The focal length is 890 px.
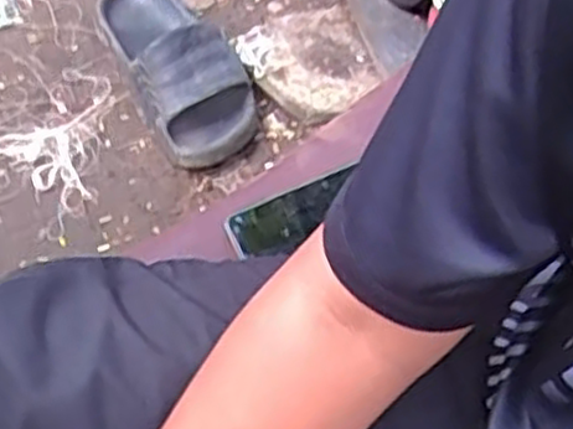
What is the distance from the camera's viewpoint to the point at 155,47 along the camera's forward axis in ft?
2.814

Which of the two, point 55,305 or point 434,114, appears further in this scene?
point 55,305

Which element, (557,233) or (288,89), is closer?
(557,233)

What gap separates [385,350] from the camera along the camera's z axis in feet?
1.432

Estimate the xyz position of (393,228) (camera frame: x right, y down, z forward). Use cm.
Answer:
(4.5, 0.6, 38.5)

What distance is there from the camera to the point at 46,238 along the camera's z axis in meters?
0.812

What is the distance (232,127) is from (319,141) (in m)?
0.150

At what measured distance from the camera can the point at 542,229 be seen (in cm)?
36.2

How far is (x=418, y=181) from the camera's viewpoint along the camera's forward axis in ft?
1.202

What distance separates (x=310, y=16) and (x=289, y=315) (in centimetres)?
59.0

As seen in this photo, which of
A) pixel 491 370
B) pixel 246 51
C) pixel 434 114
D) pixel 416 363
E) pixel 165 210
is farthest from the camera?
pixel 246 51

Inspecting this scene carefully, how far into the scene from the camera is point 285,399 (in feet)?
1.432

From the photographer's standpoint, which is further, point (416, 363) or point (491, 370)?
point (491, 370)

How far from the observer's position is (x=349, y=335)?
433 millimetres

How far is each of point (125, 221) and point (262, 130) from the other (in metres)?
0.167

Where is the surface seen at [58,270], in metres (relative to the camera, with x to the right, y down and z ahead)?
(-0.137, 0.034, 0.528)

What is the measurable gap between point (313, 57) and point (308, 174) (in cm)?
25.0

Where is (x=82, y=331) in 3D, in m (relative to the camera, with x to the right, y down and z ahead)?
(-0.116, 0.066, 0.498)

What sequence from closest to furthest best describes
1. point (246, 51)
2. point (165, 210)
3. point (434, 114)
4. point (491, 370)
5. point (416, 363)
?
point (434, 114) → point (416, 363) → point (491, 370) → point (165, 210) → point (246, 51)

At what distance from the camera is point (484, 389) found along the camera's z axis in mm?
501

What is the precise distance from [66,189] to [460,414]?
0.478m

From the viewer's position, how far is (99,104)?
914 mm

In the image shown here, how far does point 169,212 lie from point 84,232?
81mm
